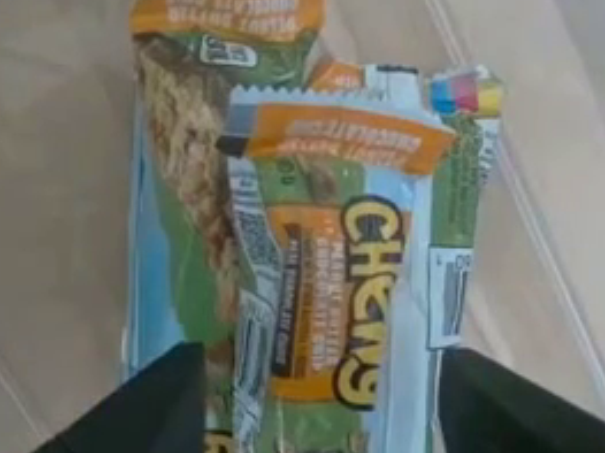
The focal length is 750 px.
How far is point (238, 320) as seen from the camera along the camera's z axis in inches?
4.63

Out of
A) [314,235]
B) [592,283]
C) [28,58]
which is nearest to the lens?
[314,235]

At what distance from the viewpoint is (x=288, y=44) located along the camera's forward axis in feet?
0.430

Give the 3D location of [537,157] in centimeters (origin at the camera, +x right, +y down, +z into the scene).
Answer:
(5.0, -1.5, 16.3)

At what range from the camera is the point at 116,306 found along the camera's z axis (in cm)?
15.3

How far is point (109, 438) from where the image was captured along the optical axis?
70mm

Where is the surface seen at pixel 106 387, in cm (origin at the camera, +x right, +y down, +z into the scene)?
(-4.2, 3.4, 15.5)

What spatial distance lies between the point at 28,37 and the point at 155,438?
0.327 feet

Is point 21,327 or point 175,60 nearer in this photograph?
point 175,60

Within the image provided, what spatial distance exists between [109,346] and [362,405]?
62mm

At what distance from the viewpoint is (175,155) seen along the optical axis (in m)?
0.124

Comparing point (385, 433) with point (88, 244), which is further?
point (88, 244)

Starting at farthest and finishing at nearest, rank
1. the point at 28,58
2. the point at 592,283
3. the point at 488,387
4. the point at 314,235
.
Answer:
the point at 592,283
the point at 28,58
the point at 314,235
the point at 488,387

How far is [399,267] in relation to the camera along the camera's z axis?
11.9 centimetres

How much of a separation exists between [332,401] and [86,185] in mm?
69

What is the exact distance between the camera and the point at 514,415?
77 millimetres

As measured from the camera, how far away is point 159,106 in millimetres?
125

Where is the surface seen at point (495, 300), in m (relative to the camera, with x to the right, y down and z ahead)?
(0.043, 0.016, 0.167)

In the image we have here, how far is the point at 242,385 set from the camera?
0.384 feet

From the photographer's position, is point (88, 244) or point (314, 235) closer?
point (314, 235)

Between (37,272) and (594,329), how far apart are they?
124mm

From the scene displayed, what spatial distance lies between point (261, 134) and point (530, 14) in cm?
7.5

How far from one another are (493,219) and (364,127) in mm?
56
